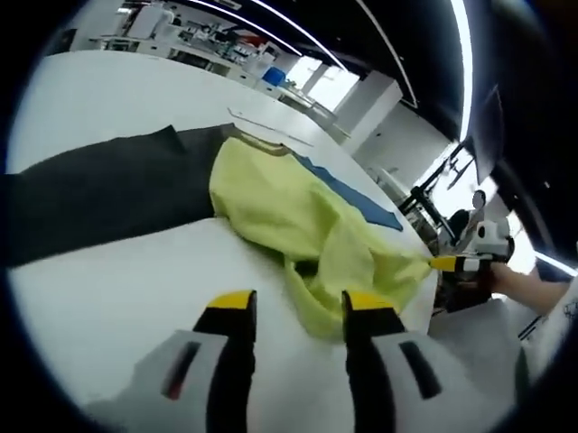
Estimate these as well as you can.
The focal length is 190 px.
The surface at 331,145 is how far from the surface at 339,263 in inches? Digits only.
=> 30.7
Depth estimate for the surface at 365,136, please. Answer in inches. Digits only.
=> 172.8
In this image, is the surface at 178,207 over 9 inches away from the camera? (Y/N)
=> N.
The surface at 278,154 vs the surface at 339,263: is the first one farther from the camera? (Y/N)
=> Y.
